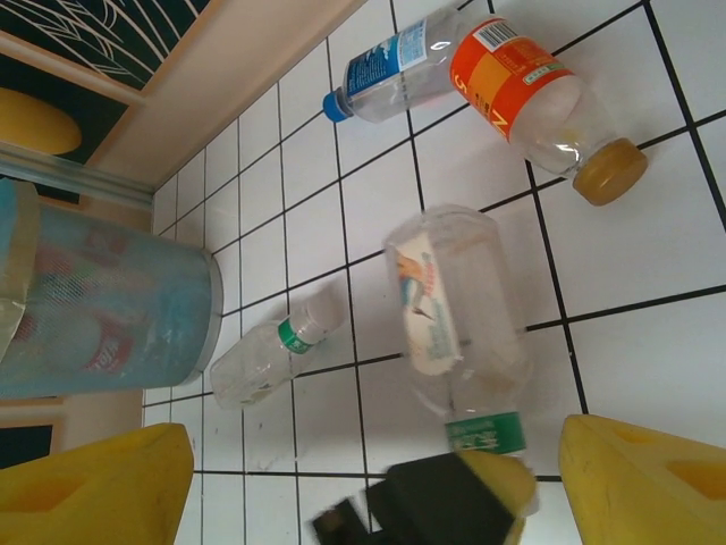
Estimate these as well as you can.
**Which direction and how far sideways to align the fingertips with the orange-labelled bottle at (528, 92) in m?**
0.103 to the right

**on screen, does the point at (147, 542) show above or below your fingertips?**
below

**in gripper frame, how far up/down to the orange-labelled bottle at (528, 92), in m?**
0.051 up

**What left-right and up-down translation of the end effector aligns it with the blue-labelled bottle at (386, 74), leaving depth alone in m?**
0.017 to the right, then 0.057 up

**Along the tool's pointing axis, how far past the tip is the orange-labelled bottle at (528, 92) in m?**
0.241

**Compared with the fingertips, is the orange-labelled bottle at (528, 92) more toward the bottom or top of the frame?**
top

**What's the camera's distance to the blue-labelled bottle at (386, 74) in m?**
0.385

